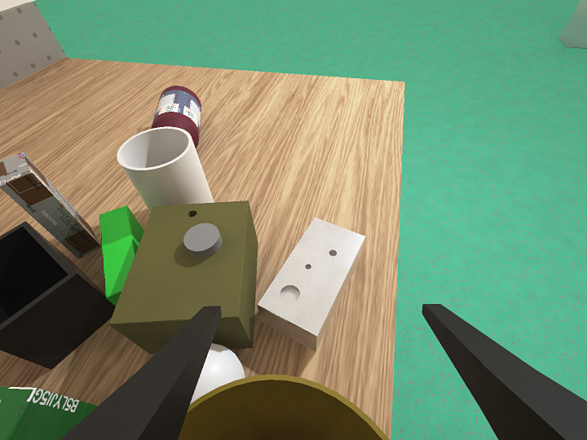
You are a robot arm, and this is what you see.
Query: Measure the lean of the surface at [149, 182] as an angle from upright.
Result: 0°
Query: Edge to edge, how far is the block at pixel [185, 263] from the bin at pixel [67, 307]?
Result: 40 mm
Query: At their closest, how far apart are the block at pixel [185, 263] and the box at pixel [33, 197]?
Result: 89 mm
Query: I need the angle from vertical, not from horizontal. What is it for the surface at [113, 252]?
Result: 90°
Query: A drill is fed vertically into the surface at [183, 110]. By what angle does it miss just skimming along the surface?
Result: 56°
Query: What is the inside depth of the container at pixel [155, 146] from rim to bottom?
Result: 97 mm
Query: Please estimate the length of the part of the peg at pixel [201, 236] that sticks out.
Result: 10 mm
